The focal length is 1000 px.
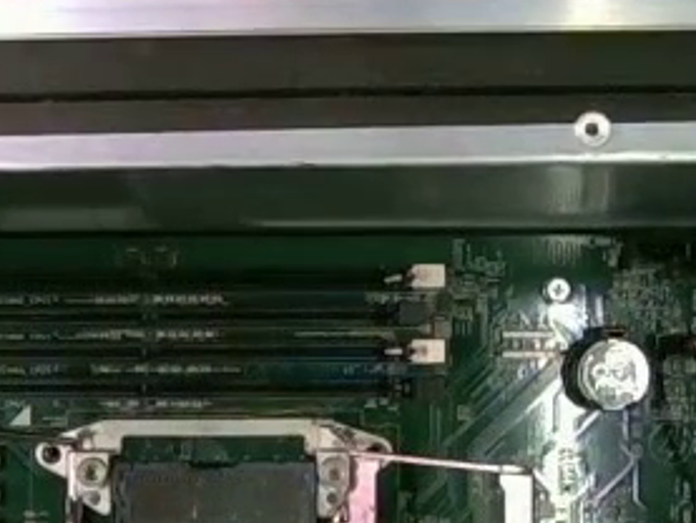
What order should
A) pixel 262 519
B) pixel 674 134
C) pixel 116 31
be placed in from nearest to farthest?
1. pixel 674 134
2. pixel 262 519
3. pixel 116 31

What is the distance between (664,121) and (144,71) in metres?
0.07

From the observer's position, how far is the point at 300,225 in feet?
0.93

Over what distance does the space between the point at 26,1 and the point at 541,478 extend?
0.703 feet

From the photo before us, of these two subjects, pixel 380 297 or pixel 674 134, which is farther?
pixel 380 297

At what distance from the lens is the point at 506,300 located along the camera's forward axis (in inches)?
11.70

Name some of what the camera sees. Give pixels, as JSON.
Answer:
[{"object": "thin lever wire", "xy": [458, 466]}]

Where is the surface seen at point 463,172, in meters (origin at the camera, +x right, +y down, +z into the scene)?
(0.017, -0.013, 0.153)

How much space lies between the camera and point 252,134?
14.1cm

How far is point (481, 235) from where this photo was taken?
29.9cm

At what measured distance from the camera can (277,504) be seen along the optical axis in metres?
0.28

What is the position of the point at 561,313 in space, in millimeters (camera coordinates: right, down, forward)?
(61, 15, 299)

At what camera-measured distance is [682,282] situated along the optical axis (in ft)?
1.00

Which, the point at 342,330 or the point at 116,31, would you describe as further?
the point at 116,31

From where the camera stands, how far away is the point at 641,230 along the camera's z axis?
30.2 cm

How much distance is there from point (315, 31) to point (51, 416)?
14.3 centimetres

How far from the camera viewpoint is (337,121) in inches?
5.63

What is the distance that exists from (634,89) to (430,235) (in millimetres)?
149
